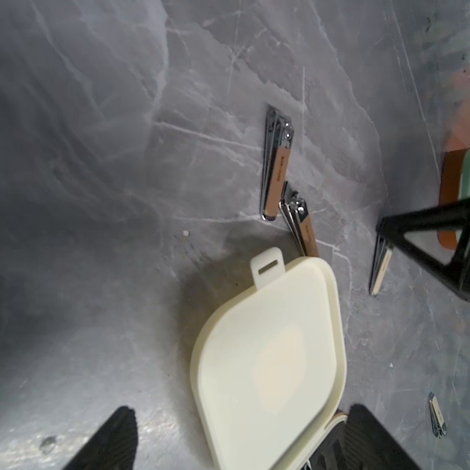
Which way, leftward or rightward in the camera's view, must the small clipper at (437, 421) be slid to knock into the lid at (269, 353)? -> Leftward
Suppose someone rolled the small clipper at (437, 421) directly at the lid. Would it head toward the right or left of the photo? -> Left
